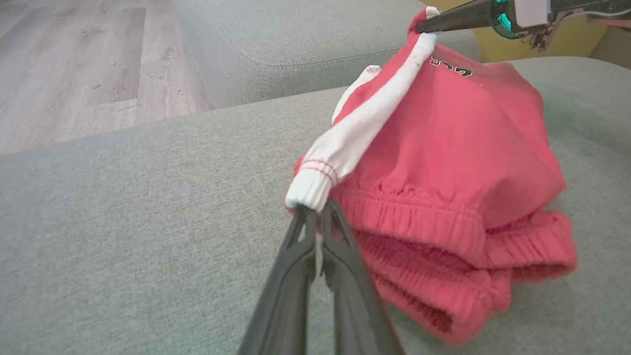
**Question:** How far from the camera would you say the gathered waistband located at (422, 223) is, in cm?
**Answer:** 10.3 centimetres

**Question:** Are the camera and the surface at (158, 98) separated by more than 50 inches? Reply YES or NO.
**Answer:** NO

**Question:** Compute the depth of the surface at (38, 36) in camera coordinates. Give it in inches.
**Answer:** 52.6 inches

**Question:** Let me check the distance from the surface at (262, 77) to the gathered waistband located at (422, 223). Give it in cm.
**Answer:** 39.2 centimetres

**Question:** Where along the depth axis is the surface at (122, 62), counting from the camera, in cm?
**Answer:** 113.8 centimetres

